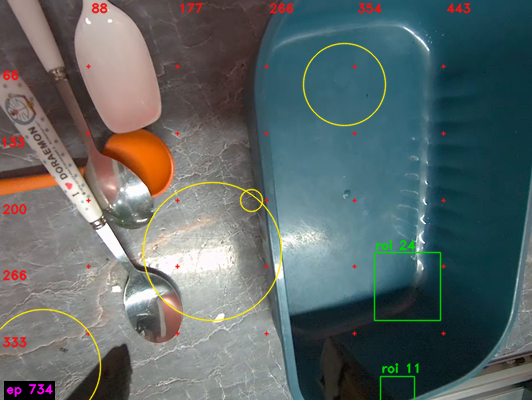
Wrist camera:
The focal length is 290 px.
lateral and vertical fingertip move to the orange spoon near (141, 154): 51mm to the left, 32mm up.
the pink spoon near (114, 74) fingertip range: 141mm.
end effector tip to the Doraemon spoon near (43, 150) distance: 132mm.
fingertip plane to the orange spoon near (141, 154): 99mm.
